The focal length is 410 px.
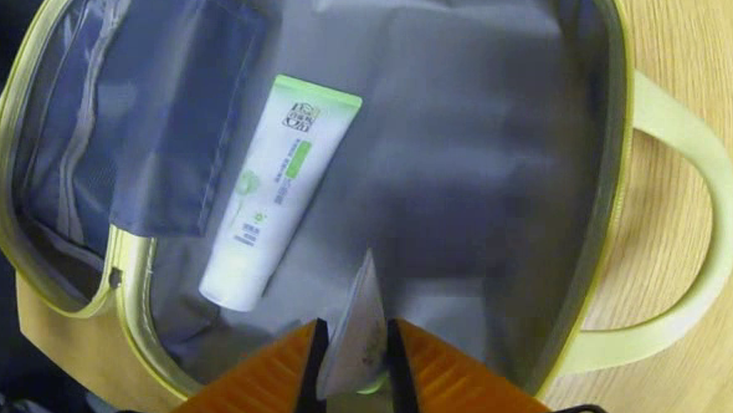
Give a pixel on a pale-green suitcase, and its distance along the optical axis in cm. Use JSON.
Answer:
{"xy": [608, 23], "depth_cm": 13.3}

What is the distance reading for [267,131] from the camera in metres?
0.22

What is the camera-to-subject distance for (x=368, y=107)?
0.699 ft

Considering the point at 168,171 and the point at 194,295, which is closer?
the point at 168,171

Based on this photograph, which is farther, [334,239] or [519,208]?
[334,239]

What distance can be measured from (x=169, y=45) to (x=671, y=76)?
30.5 cm

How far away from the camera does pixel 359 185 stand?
0.21m

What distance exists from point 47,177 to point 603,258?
0.39 m

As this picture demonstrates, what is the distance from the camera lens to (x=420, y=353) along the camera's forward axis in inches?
4.93

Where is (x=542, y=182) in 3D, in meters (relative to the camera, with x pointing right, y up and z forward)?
(0.084, 0.011, 0.178)

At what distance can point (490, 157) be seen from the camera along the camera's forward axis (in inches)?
7.45

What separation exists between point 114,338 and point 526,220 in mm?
331

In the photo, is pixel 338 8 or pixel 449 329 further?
pixel 338 8

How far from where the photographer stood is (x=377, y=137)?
0.21 metres

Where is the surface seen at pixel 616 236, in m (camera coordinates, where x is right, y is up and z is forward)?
(0.140, -0.024, 0.192)

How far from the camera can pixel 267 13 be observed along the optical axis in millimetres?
221

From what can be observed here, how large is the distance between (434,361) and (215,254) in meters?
0.14

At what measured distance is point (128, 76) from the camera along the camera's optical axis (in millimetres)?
237
